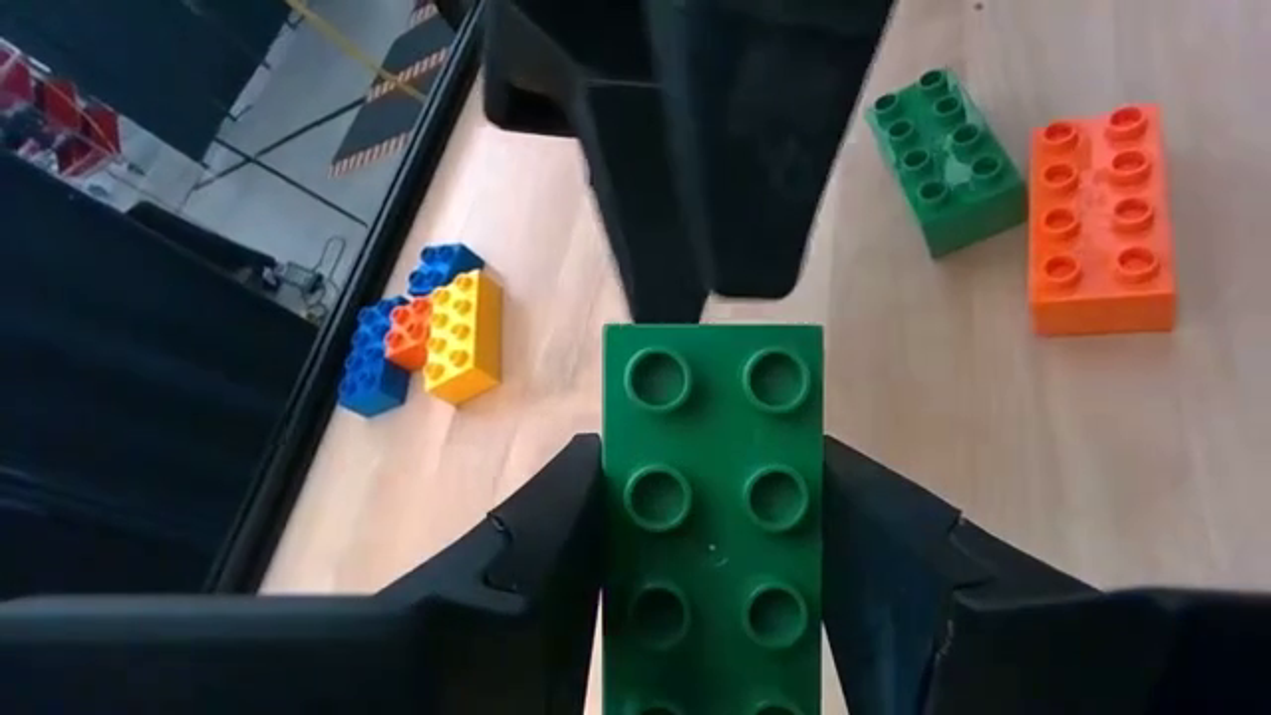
For a vector drawn from the green block at column 711, row 386 to the orange brick at column 1101, row 231 in image coordinates, does its horizontal component point right or left?
Answer:
right
If the photo were rotated 180 degrees, would the green block at column 711, row 386 be to the left or right of the orange brick at column 1101, row 231?
Answer:
right
A robot must reject the incorrect claim about distance to the camera. Which does it reject: the yellow block at column 461, row 370 is nearer or the orange brick at column 1101, row 231 is nearer?
Answer:
the yellow block is nearer
